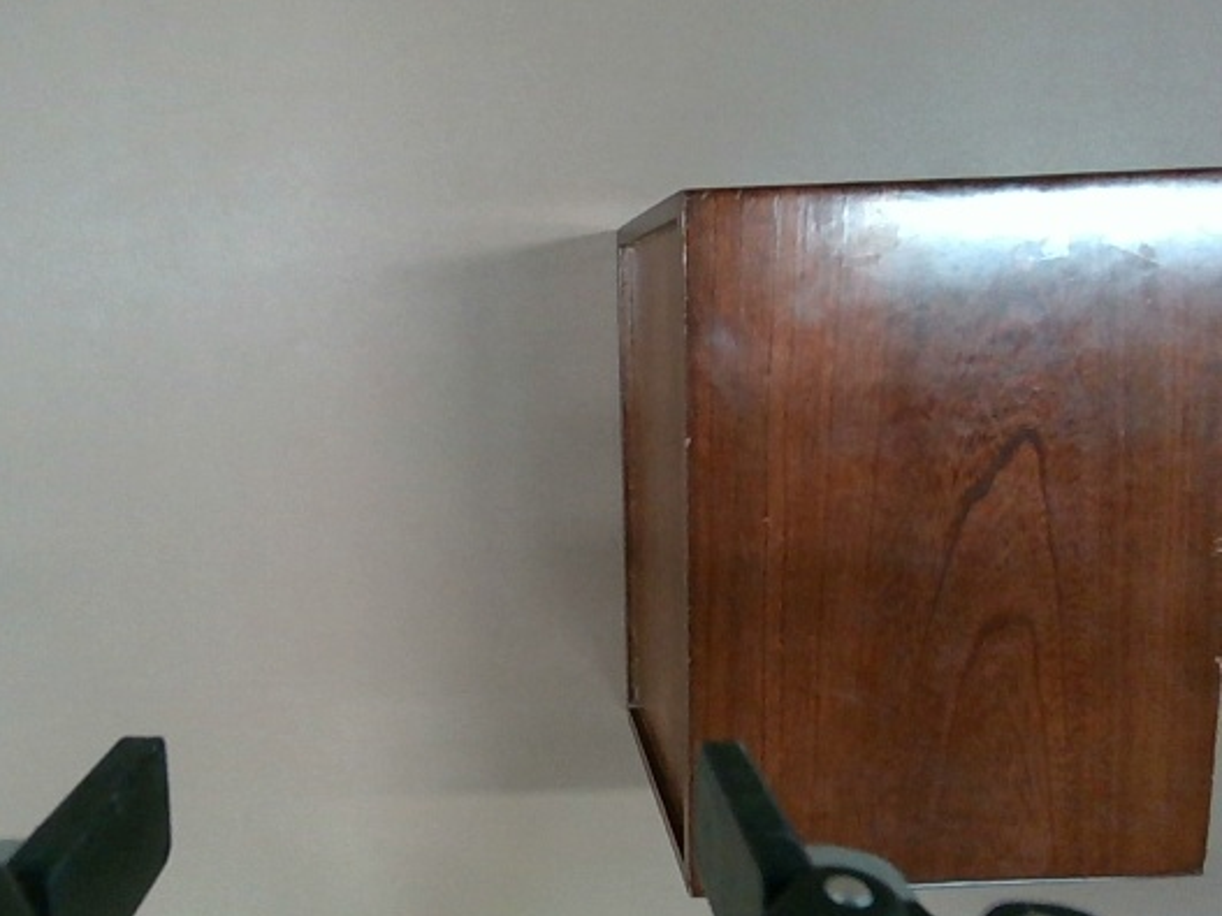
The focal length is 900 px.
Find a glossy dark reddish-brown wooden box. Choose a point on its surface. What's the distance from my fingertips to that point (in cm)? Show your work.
Where the fingertips would meet: pixel (430, 788), depth ≈ 16.4 cm
Glossy dark reddish-brown wooden box: pixel (926, 404), depth ≈ 41.2 cm
Forward = object depth - fingertip depth = 41.2 - 16.4 = 24.8 cm
Right of the fingertips ≈ 21.2 cm
Down from the fingertips ≈ -8.2 cm
Total distance = √(forward² + right² + down²) = √(24.8² + 21.2² + (-8.2)²) = 33.6 cm
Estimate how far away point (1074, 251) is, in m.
0.403
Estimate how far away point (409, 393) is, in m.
0.624
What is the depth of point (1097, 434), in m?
0.414
